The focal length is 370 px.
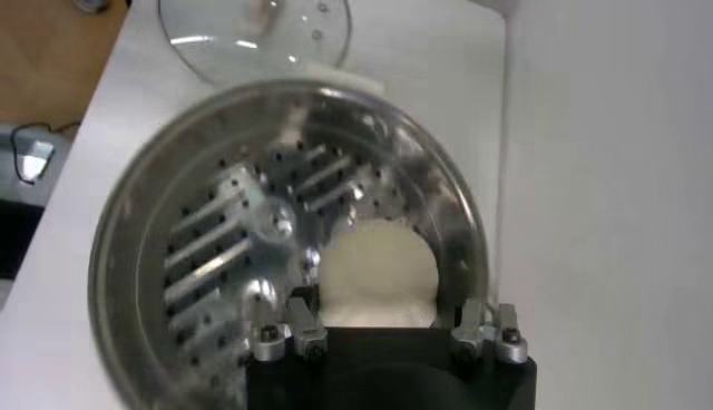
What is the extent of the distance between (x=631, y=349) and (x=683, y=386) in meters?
0.046

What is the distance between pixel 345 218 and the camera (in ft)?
1.188

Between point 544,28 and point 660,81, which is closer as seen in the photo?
point 660,81

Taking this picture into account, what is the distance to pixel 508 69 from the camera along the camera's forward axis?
655mm

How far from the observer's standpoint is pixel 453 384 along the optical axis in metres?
0.129

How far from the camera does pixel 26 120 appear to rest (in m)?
1.163

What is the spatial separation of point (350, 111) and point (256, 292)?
7.25 inches

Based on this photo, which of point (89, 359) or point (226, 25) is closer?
point (89, 359)

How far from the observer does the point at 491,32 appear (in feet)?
2.191

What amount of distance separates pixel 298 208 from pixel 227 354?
14.2cm

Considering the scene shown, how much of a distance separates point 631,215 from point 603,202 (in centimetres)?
3.9

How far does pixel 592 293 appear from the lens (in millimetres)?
387

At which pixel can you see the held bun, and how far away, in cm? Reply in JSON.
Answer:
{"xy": [372, 279], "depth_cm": 22.2}

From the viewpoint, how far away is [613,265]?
0.371m

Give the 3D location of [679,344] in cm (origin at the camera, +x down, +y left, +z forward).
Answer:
(11.3, -26.1, 29.7)

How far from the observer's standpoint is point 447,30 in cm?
64.2

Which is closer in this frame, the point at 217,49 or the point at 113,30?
the point at 217,49

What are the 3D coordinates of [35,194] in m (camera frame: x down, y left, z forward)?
(-0.031, 0.826, 0.918)
